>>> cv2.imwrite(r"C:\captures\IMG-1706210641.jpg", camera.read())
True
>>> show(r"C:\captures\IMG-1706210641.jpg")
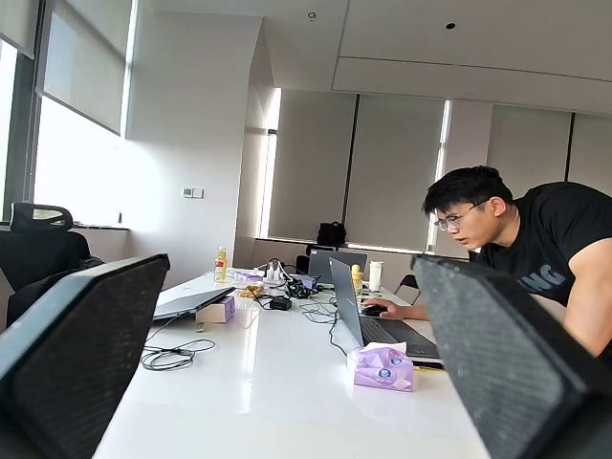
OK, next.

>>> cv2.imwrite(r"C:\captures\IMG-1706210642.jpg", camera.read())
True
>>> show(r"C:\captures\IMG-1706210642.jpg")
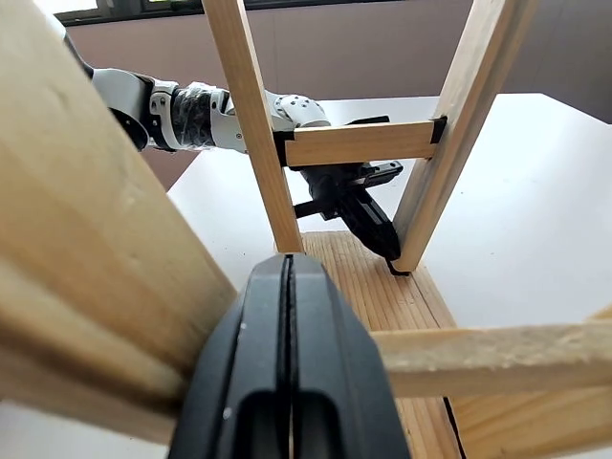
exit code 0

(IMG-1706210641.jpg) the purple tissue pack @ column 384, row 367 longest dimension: 12.6 cm
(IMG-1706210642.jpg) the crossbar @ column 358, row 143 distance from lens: 20.6 cm
